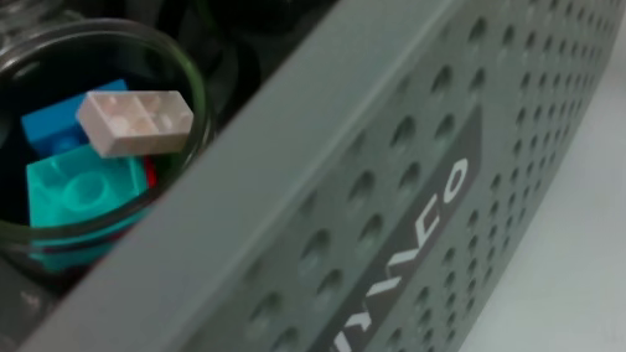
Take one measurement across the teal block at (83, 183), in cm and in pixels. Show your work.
Real size ≈ 3.4 cm
Edge pixels: (29, 201), (142, 164)
Size in the image = √((142 - 29)² + (201 - 164)²) = 119 px
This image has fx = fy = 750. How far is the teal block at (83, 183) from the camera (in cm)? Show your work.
Distance = focal length · real size / size in the image = 750 · 3.4 / 119 = 21.4 cm
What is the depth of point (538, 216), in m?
0.24
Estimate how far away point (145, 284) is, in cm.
6.5
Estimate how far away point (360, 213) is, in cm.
10.1
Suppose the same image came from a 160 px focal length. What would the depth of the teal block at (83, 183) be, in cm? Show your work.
Distance = focal length · real size / size in the image = 160 · 3.4 / 119 = 4.6 cm
